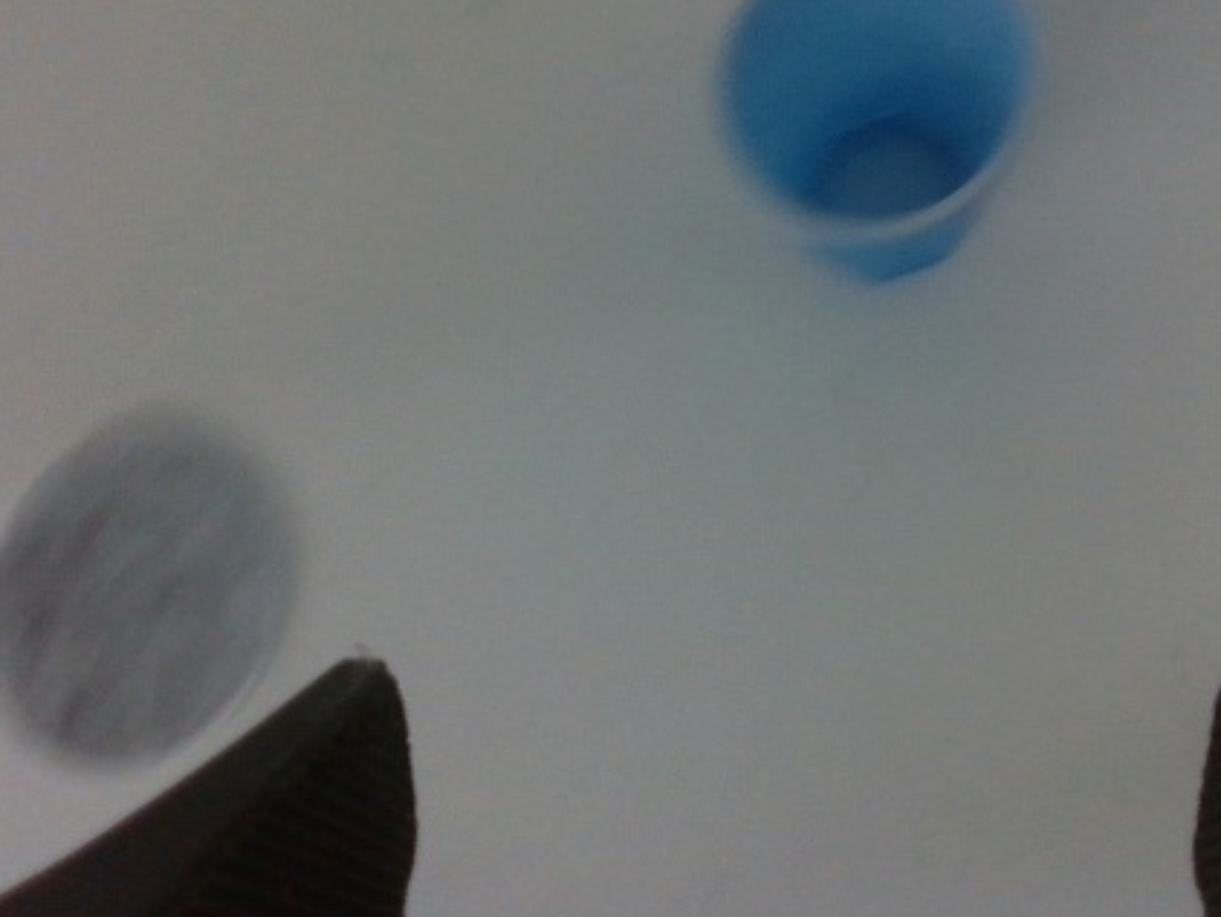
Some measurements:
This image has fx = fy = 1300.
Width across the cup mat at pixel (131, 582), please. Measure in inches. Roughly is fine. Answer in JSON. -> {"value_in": 4}
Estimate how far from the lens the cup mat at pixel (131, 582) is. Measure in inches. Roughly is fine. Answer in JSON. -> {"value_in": 15}
